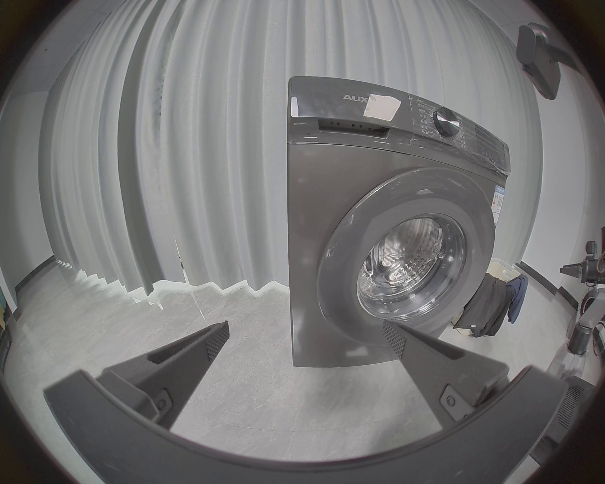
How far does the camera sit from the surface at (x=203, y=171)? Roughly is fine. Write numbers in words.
Sixty-nine centimetres.
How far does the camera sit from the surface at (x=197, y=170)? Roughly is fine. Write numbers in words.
Sixty-eight centimetres.
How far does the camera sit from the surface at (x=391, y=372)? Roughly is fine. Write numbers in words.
Forty-nine centimetres.
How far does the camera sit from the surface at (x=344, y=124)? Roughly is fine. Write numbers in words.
Twenty-three centimetres.
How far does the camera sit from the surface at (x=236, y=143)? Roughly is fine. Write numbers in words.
Sixty-six centimetres.
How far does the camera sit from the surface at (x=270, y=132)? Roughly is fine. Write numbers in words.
Sixty-six centimetres.
